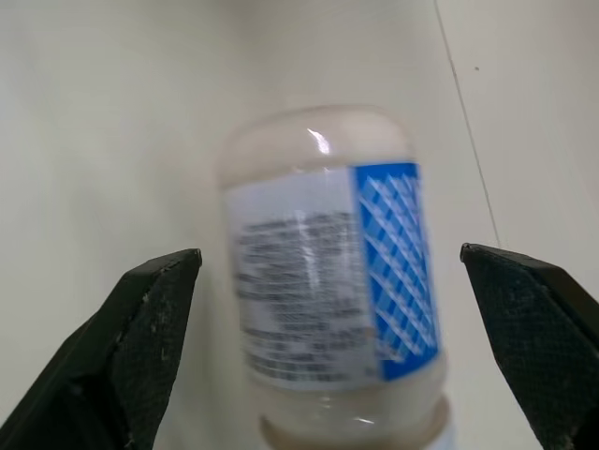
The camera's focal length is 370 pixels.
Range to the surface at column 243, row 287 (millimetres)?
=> 85
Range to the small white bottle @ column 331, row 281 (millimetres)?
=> 75
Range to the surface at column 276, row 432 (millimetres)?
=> 86
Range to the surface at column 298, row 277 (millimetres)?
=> 76
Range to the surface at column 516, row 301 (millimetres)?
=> 76
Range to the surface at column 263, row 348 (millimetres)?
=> 81
